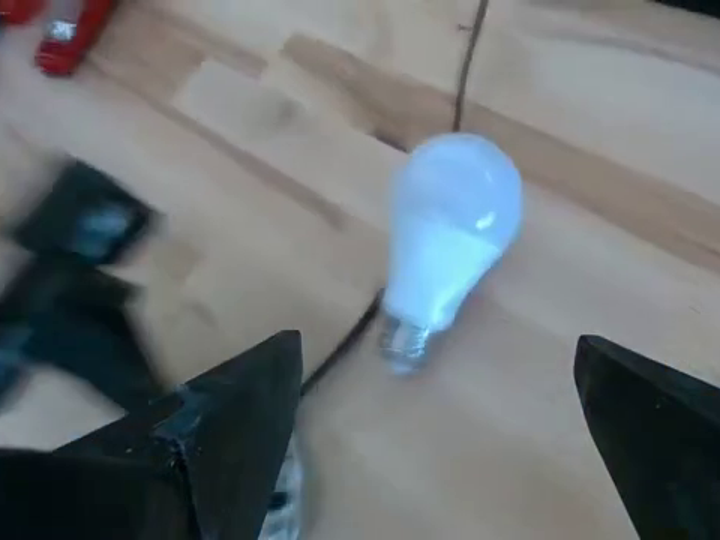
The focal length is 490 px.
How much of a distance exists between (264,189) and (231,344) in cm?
8.9

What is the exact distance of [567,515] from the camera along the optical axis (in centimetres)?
17.0

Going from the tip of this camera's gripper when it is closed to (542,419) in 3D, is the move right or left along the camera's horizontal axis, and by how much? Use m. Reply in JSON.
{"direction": "right", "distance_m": 0.053}

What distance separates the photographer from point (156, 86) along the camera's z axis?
1.130ft

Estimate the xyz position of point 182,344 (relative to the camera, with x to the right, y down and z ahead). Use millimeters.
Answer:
(-92, 39, 260)

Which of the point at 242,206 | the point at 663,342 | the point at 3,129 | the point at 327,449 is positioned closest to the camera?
the point at 663,342

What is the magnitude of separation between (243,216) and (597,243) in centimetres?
18.4

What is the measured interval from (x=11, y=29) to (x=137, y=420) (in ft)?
1.643

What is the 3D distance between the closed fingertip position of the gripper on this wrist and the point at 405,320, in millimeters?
96

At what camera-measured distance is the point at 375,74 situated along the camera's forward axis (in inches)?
11.11

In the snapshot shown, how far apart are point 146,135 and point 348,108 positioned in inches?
5.66

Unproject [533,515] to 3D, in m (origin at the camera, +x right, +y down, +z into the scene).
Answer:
(0.064, 0.091, 0.175)

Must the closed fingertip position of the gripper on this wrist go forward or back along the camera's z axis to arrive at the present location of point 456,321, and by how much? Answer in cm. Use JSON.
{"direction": "forward", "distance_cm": 10.4}

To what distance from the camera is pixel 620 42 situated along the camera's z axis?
9.15 inches

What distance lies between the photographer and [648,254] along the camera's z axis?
0.192 metres

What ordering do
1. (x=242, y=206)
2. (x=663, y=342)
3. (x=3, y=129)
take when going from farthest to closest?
(x=3, y=129), (x=242, y=206), (x=663, y=342)

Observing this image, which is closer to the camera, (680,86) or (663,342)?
(663,342)

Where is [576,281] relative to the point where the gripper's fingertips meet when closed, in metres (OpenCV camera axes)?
(0.073, -0.014, 0.091)

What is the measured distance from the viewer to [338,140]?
0.898ft

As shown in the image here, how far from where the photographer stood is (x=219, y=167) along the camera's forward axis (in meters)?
0.298

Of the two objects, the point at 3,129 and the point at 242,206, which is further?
the point at 3,129

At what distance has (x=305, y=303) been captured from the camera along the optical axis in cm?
24.3

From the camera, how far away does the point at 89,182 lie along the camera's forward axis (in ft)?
0.550

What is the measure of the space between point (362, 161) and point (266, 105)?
8.4 cm

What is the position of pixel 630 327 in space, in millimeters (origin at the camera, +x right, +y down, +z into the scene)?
(107, 23, 184)

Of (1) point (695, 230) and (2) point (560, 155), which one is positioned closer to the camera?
(1) point (695, 230)

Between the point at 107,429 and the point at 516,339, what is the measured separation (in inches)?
6.57
